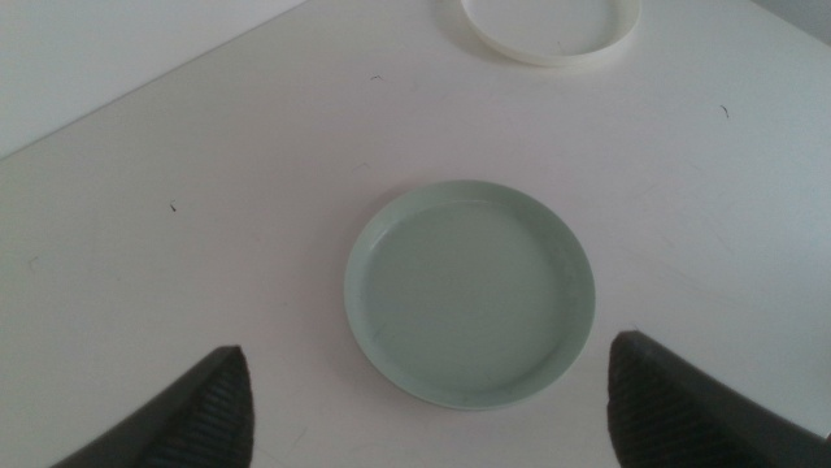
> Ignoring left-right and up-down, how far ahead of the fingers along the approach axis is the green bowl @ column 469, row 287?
32.3 centimeters along the approach axis.
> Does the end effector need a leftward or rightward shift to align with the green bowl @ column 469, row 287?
Right for the green bowl @ column 469, row 287.
